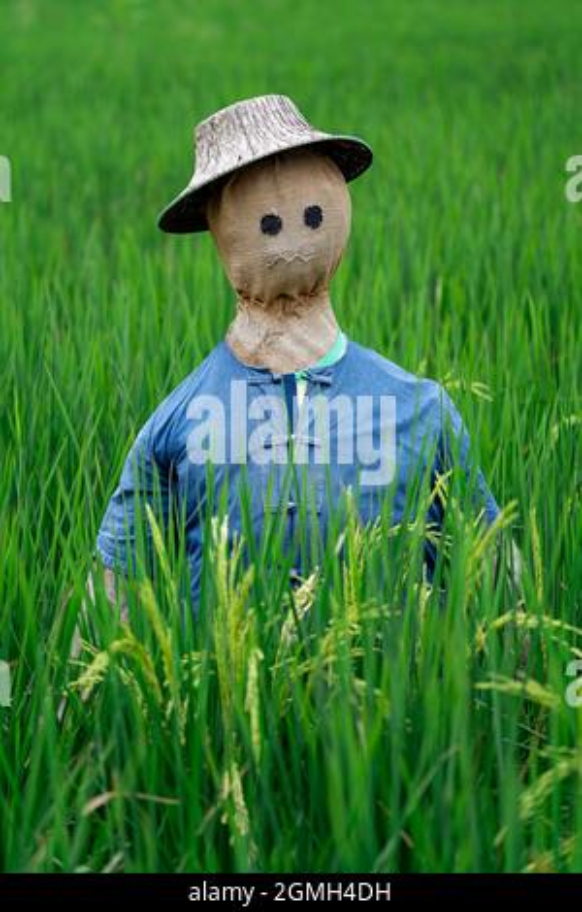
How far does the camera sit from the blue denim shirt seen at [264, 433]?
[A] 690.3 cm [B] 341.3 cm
[B]

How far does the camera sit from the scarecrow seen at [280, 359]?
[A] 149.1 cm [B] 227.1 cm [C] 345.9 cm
[C]

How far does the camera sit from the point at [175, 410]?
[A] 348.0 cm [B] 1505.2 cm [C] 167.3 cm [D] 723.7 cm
[A]

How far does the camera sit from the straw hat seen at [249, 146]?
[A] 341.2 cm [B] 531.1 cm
[A]

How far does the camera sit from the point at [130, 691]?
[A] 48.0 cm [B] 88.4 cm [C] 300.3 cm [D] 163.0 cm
[C]

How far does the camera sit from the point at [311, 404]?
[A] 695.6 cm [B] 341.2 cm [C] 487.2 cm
[B]

